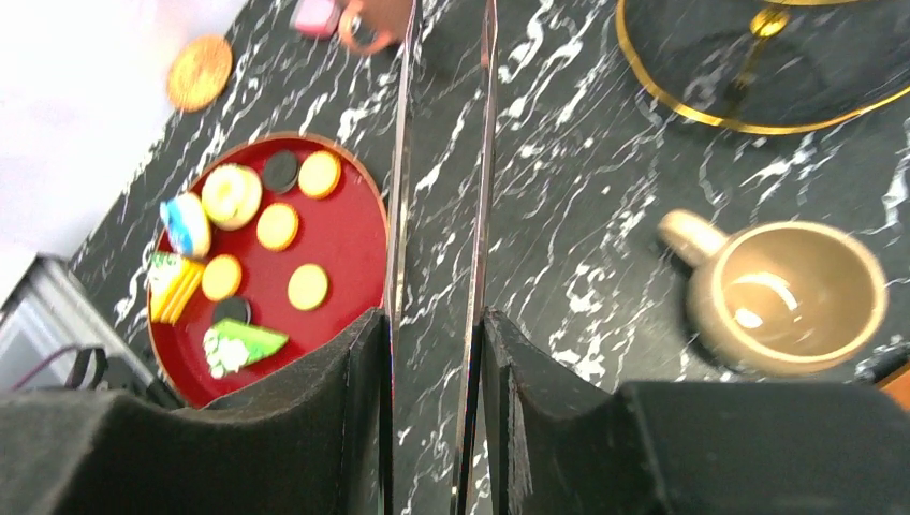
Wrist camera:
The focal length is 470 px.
### Which way — left or right — should the gripper slide to avoid the beige mug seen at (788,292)?
left

### In this image, should the gripper shift left or right to widen the gap between itself and the red tray seen at (339,241)?
right

